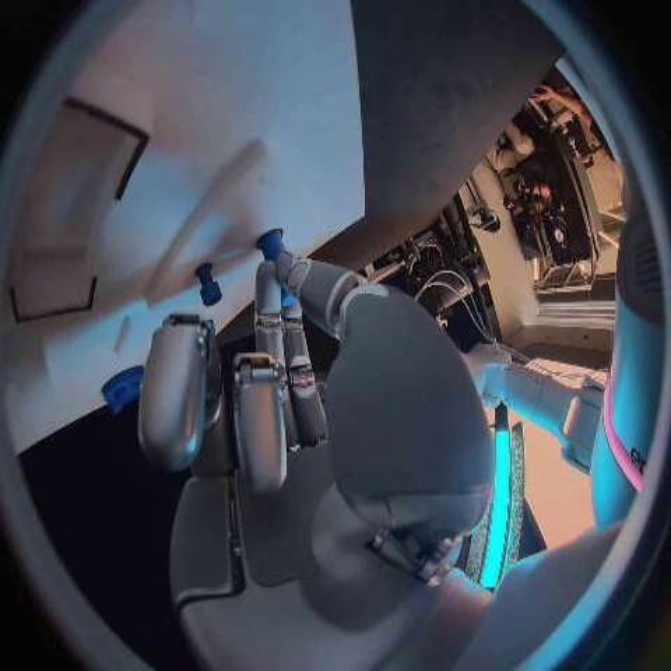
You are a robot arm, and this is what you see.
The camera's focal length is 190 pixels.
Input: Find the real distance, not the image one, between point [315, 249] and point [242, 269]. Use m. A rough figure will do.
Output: 0.10
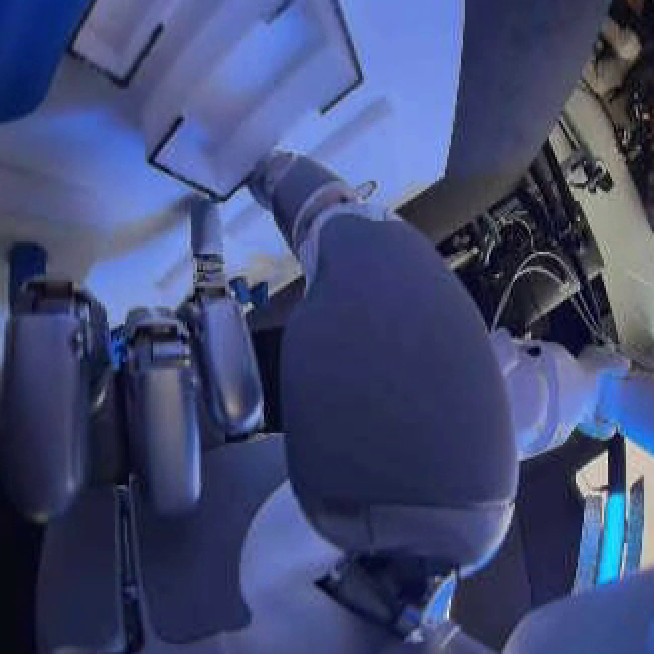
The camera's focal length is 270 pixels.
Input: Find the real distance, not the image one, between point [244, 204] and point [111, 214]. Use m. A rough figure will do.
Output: 0.07
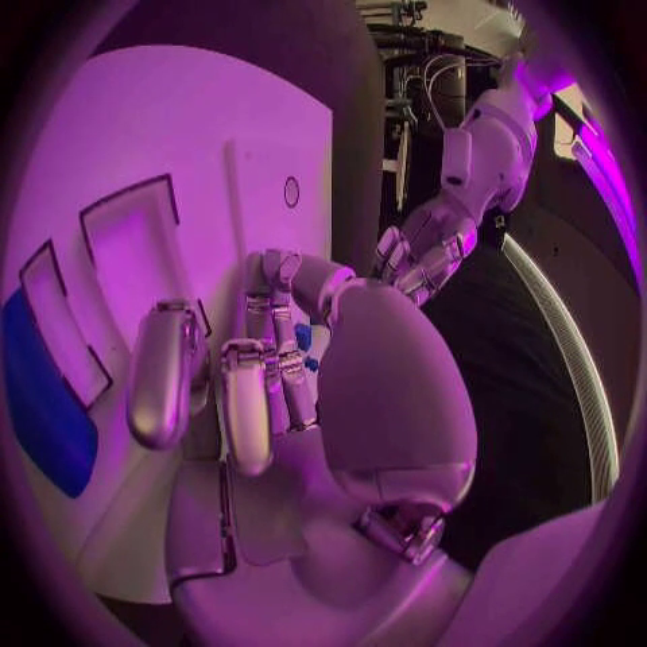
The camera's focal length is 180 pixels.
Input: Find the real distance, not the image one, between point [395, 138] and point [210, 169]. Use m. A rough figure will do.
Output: 1.52
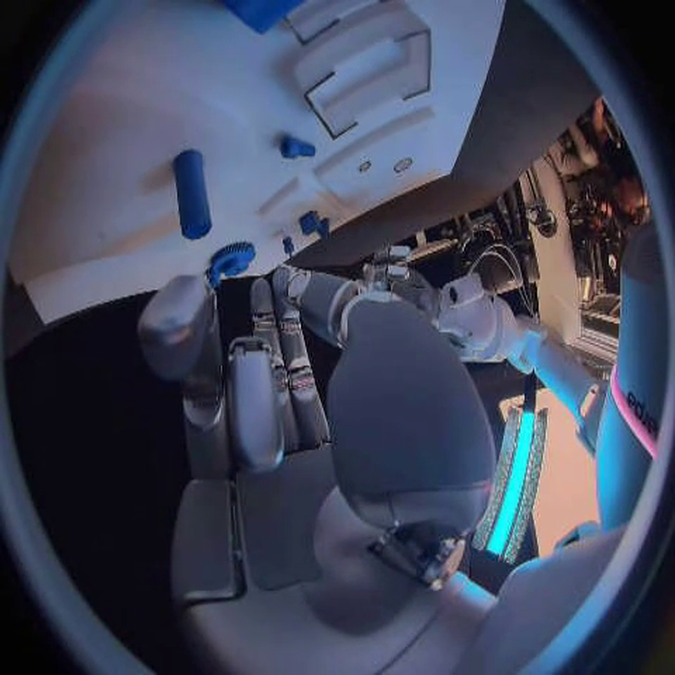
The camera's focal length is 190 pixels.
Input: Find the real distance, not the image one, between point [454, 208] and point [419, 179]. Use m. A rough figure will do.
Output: 0.32
